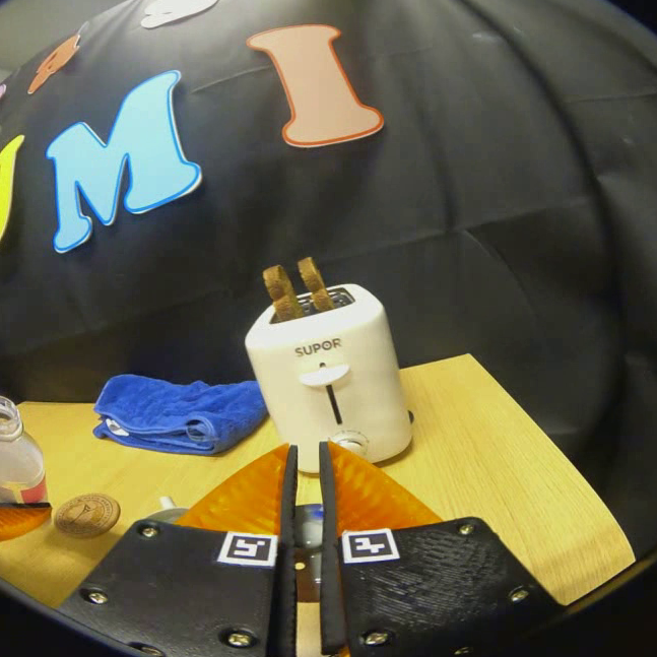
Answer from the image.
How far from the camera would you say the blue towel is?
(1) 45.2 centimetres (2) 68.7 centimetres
1
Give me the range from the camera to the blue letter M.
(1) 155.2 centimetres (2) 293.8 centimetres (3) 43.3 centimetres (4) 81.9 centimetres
3
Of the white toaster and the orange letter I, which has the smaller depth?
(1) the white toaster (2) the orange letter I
1
